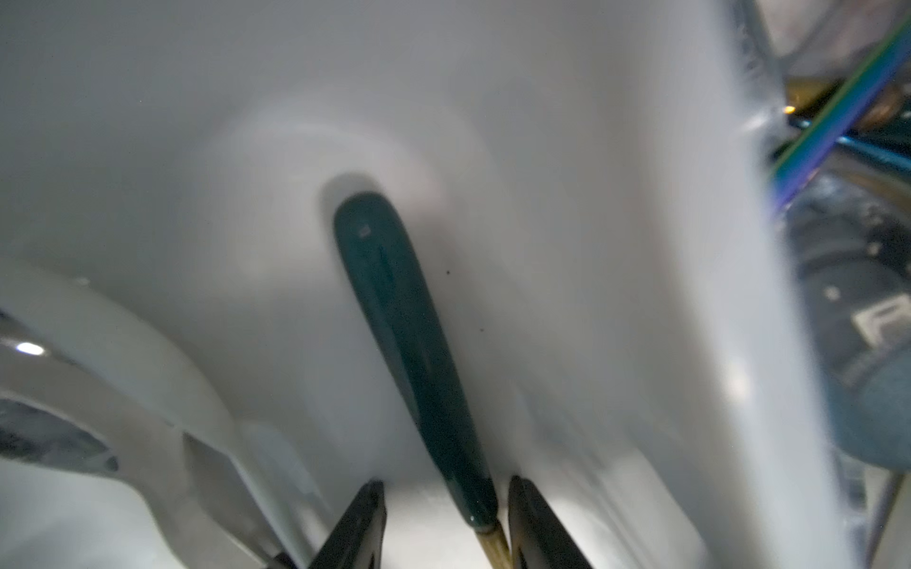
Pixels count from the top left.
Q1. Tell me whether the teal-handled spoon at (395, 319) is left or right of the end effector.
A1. Left.

